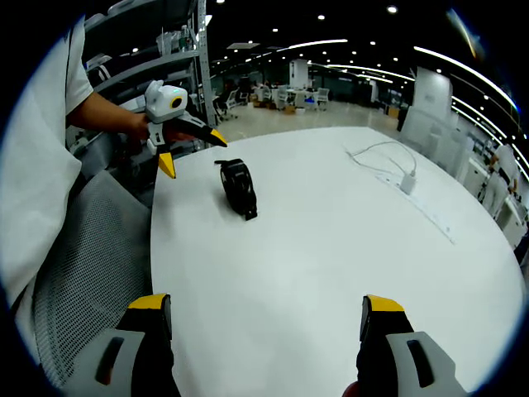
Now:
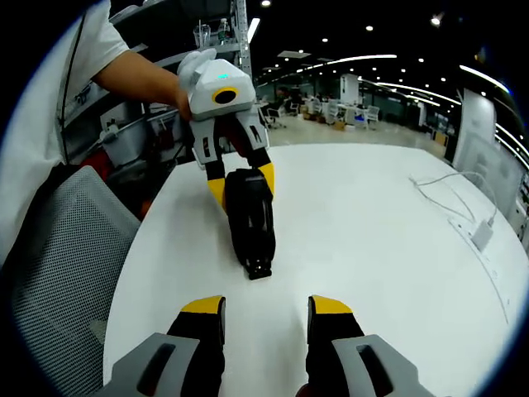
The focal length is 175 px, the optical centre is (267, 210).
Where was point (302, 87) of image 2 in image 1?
[251, 75]
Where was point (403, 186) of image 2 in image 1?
[339, 157]
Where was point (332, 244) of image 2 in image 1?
[291, 195]
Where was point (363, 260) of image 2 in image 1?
[310, 200]
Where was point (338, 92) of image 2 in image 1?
[287, 77]
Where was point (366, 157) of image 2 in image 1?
[311, 140]
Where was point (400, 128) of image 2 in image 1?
[351, 106]
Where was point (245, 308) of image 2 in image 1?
[251, 232]
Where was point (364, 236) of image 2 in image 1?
[309, 189]
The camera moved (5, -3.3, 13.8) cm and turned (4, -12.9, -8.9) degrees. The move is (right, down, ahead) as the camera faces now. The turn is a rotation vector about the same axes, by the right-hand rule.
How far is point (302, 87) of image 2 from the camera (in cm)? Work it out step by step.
Same point in image 1: (251, 75)
Lens distortion: too large to triangulate
Depth ≈ 443.0 cm
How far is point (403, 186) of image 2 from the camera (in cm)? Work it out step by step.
Same point in image 1: (339, 157)
Lens distortion: too large to triangulate
Depth ≈ 28.9 cm
